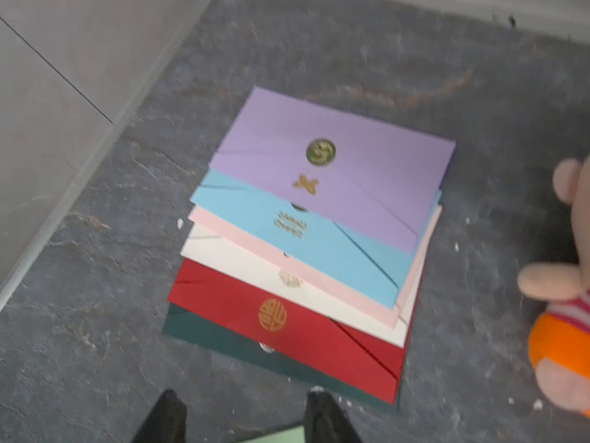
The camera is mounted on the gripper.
To align with the gripper, the green envelope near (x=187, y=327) must be shifted in the image frame to the right.
Relative to the gripper, the gold seal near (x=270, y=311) is on the right.
